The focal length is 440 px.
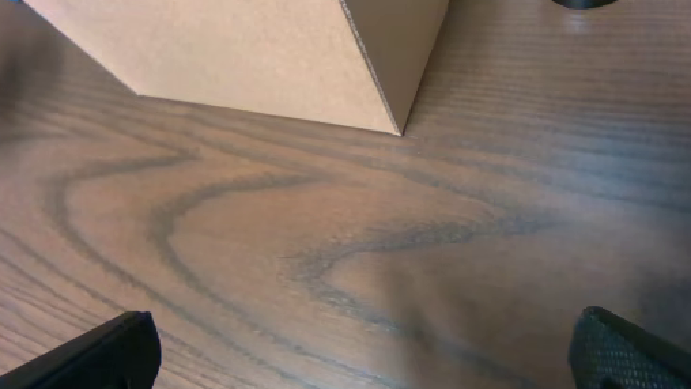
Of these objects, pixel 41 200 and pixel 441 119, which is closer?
pixel 441 119

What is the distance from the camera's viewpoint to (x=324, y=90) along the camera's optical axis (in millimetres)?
200

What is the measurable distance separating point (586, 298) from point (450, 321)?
0.051 m

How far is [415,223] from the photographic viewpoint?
19.7 centimetres

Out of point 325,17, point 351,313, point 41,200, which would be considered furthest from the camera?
point 41,200

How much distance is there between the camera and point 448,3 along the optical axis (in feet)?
0.803

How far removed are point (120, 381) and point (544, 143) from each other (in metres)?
0.179

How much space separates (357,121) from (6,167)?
0.860 ft

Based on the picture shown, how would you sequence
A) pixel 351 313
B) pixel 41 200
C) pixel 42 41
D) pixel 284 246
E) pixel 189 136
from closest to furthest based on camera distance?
pixel 351 313 → pixel 284 246 → pixel 189 136 → pixel 41 200 → pixel 42 41

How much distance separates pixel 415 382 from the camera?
0.170m

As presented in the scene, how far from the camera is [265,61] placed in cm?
19.4

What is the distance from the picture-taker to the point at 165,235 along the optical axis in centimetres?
24.1

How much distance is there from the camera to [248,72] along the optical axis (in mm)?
207

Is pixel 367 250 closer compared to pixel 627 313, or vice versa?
pixel 627 313

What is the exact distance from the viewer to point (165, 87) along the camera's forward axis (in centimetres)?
27.6

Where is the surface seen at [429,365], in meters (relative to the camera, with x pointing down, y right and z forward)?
(0.066, 0.032, 0.171)

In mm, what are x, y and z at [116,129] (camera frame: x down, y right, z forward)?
(-43, -150, 292)

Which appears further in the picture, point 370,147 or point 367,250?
point 370,147

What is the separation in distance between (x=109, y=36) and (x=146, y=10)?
58mm

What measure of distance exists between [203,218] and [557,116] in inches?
7.18

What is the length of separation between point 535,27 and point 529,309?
0.141 m

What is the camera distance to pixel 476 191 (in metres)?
0.193

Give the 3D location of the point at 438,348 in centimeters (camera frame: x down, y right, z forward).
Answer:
(6.0, 3.6, 17.2)
